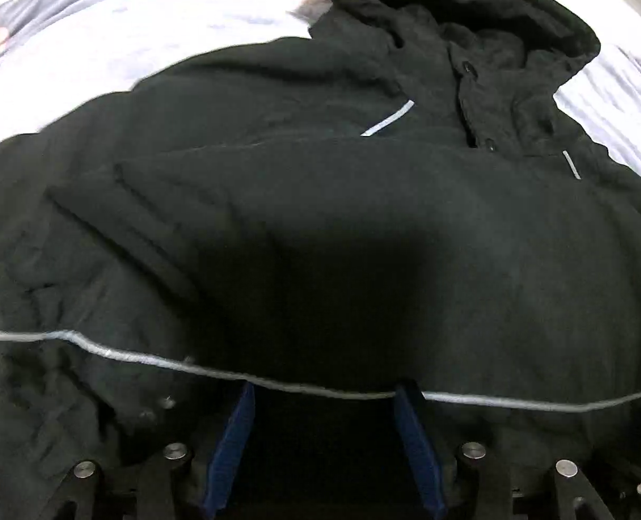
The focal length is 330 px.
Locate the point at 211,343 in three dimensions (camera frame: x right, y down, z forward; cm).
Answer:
(-3.9, 2.8, 10.7)

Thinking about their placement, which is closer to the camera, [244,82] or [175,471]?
[175,471]

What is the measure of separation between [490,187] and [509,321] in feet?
0.191

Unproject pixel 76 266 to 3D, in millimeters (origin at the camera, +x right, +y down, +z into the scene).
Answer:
(-102, -1, 110)

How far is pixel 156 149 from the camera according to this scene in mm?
137

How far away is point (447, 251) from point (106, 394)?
0.141 m

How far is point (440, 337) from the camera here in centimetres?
11.1

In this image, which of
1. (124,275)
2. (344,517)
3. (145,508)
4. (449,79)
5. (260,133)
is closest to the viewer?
(145,508)

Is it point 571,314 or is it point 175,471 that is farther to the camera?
point 571,314

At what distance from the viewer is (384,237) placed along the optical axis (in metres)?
0.118

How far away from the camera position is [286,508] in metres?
0.088

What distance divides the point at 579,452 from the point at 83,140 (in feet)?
0.959

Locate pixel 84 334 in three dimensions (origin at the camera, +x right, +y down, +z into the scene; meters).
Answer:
(-0.093, 0.026, 0.102)

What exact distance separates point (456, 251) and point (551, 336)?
0.058m

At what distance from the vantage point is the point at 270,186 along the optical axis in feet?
0.400

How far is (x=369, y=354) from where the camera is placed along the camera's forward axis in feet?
0.357

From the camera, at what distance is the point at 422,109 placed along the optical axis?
0.166m

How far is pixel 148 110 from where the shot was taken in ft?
0.474

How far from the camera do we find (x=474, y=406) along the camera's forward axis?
0.344 feet

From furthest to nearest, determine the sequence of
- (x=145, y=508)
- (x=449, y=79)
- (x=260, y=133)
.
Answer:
(x=449, y=79)
(x=260, y=133)
(x=145, y=508)

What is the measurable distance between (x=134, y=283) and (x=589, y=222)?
8.73 inches
